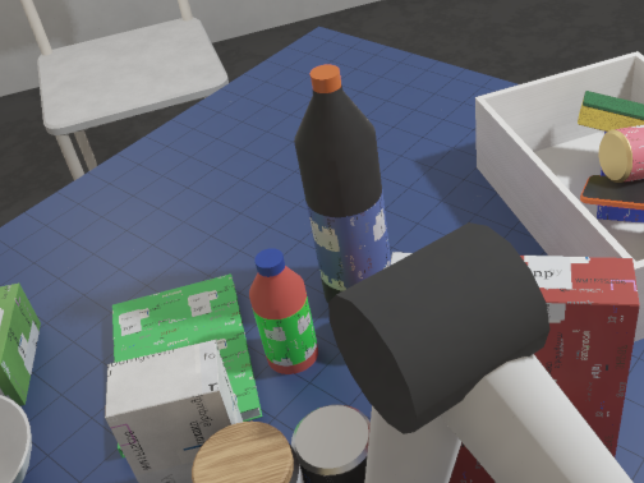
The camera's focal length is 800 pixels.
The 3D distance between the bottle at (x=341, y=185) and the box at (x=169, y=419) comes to 29.6 centimetres.
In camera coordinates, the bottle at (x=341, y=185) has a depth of 85.2 centimetres.
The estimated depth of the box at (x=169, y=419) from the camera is 71.5 centimetres.
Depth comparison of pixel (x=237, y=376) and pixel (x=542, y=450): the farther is pixel (x=237, y=376).
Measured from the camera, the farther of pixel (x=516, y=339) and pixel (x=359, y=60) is pixel (x=359, y=60).
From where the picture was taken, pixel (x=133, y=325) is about 100.0 centimetres away.
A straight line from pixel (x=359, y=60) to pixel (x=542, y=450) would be 114.4 centimetres long.
